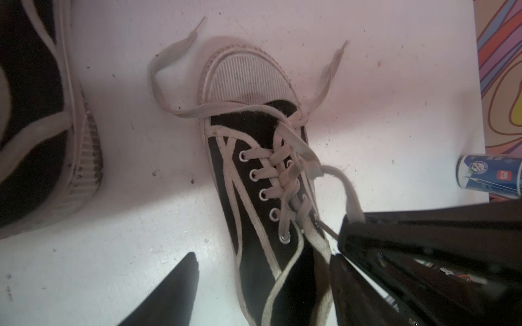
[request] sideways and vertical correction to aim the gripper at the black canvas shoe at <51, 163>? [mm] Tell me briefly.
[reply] Correction is 101 mm to the left and 47 mm up.
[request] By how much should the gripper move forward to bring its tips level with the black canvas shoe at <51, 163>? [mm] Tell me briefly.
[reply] Something like 15 mm.
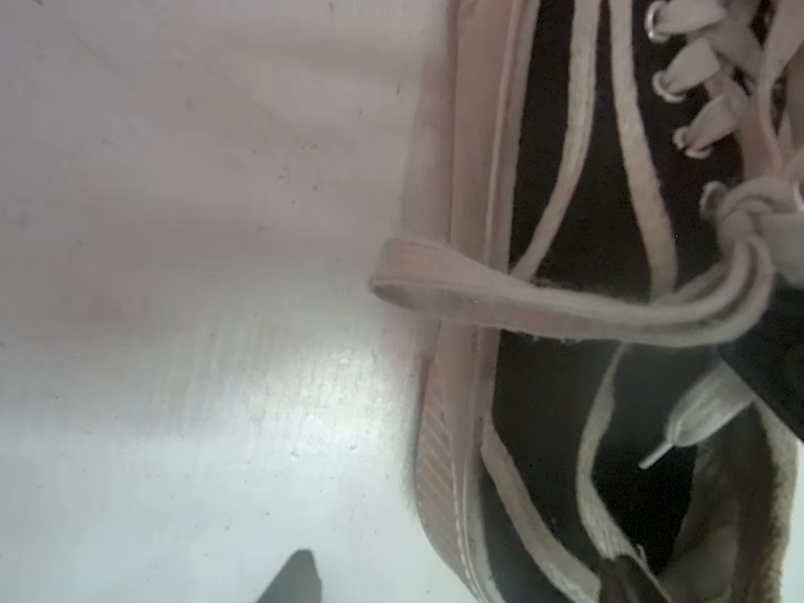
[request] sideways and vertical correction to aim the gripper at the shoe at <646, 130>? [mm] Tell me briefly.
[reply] Correction is 44 mm to the right and 61 mm up.
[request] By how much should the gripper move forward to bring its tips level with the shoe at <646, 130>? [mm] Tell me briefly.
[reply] Something like 62 mm.
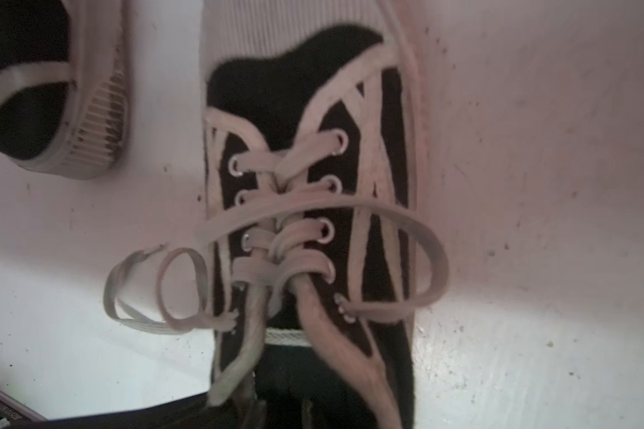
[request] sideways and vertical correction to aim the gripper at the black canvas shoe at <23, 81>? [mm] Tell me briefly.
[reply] Correction is 130 mm to the left and 96 mm up.
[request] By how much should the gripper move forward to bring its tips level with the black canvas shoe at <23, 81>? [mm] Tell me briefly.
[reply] Something like 95 mm.
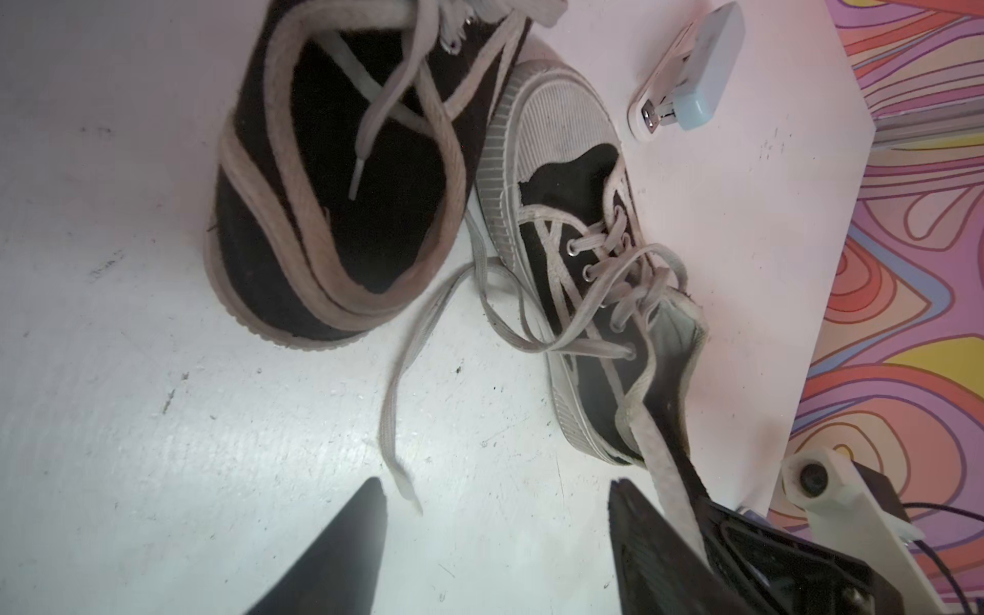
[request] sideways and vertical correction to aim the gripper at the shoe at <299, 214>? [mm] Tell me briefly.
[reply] Correction is 52 mm to the left and 66 mm up.
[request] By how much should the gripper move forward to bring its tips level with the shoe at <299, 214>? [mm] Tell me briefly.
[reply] Something like 30 mm.
